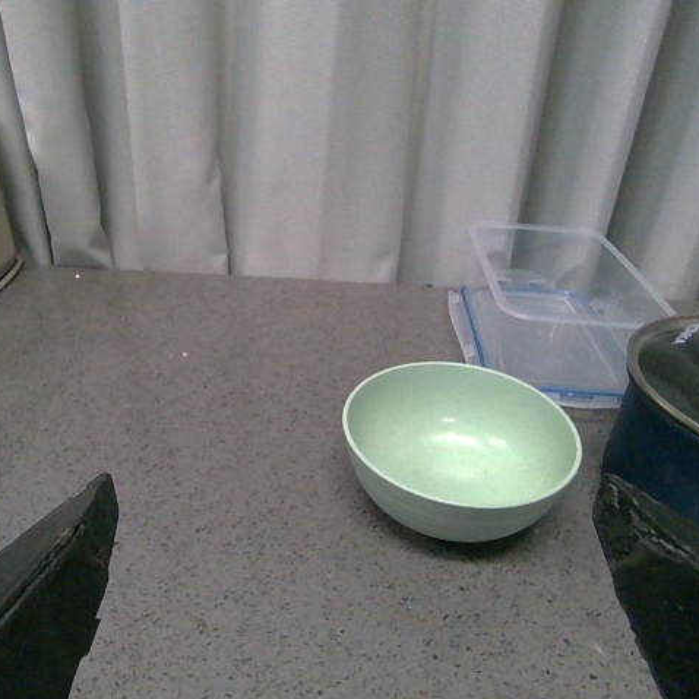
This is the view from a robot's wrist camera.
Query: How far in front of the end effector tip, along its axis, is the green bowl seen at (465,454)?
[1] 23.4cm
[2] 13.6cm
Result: [1] 23.4cm
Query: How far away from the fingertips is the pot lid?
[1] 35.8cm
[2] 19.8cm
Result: [1] 35.8cm
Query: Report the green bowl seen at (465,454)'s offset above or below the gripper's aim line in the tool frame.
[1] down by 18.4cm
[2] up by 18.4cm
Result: [1] down by 18.4cm
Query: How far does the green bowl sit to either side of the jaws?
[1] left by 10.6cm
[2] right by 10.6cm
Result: [2] right by 10.6cm
